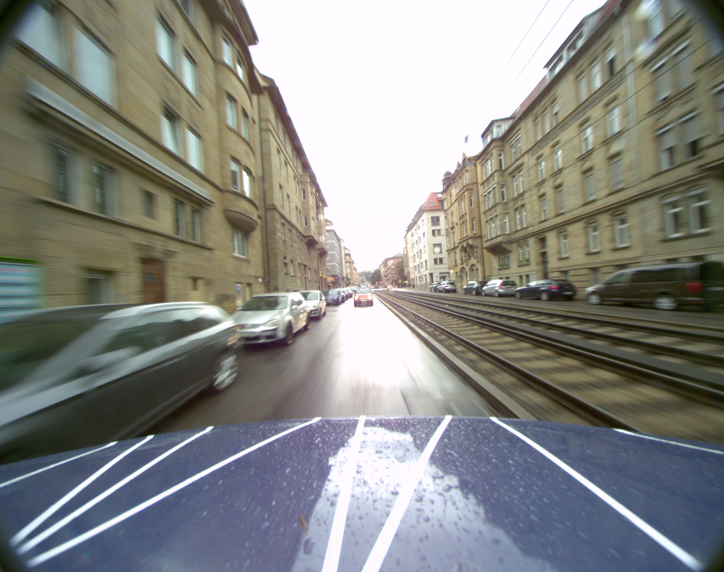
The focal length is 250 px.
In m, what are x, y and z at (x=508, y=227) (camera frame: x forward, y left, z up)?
(27.71, -15.82, 6.64)

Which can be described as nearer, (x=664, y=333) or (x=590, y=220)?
(x=664, y=333)

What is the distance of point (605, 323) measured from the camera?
806cm

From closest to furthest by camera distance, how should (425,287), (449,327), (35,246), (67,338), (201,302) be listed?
1. (67,338)
2. (35,246)
3. (449,327)
4. (201,302)
5. (425,287)

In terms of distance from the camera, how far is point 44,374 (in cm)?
285

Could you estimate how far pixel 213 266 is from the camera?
37.9 feet

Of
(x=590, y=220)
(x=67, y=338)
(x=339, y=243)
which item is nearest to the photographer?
(x=67, y=338)

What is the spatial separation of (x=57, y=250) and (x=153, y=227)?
3.13 m

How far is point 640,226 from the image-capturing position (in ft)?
48.6

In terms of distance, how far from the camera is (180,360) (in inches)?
122

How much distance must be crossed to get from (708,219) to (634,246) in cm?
350

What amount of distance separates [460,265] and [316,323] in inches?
1424

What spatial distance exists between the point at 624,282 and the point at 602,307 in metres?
1.77

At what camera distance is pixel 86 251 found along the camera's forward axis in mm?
6133

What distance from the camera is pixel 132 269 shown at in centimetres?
748

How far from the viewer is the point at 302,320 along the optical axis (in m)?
8.74

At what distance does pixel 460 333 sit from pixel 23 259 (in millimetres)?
10951

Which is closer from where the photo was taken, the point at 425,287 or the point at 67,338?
the point at 67,338

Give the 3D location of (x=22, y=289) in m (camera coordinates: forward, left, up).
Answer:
(4.92, 6.60, -0.01)

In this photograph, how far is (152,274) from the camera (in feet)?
27.5

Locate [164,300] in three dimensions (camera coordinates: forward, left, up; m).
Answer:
(8.68, 6.79, -0.39)

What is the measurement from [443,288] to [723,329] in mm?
31229
